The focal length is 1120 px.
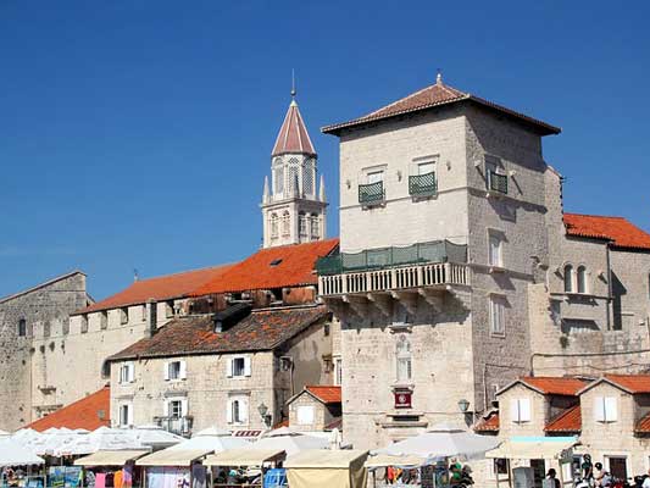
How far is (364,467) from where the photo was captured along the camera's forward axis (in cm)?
3017

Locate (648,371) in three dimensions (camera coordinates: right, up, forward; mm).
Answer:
(11594, -4572, 40225)

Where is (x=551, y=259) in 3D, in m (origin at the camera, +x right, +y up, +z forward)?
(9.19, -0.62, 45.41)

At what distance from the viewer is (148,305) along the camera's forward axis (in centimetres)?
6384

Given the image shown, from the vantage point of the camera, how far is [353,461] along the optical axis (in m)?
29.4

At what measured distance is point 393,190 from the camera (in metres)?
43.5

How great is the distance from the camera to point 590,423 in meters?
37.1

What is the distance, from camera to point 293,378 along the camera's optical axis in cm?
5034

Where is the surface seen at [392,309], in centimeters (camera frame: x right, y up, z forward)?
(256, -249, 4272)

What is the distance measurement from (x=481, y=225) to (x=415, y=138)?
14.0ft

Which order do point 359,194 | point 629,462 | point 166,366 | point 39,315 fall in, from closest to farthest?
point 629,462, point 359,194, point 166,366, point 39,315

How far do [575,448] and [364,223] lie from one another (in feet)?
40.8

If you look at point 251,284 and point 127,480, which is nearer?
point 127,480

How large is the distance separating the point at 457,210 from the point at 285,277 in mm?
16547

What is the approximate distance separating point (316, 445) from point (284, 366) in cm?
1181

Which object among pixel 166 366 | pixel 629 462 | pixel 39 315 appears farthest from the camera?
pixel 39 315

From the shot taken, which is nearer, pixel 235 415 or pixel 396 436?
pixel 396 436

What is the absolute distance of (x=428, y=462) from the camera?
34.6 metres

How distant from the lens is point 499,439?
35.9 metres

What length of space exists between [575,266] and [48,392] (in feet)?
139

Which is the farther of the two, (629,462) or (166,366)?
(166,366)

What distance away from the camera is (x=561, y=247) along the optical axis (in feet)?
151

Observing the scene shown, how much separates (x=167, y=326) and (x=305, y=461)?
31050 millimetres
